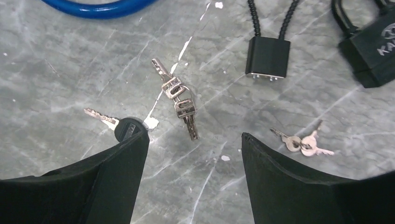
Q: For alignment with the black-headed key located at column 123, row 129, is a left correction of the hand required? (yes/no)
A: yes
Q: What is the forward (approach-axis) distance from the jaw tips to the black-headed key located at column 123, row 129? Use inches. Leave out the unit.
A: 1.1
